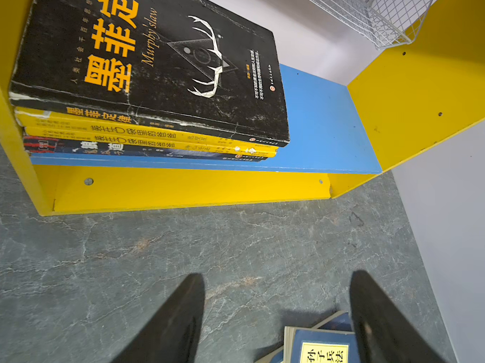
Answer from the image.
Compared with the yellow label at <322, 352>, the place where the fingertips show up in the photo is higher.
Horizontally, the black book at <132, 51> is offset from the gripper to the left.
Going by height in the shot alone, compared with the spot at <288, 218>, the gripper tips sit lower.
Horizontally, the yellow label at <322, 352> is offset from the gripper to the right.
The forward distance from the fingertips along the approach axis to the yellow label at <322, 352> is 5.1 inches.
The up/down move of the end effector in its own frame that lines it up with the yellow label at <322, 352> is 12.7 inches down.
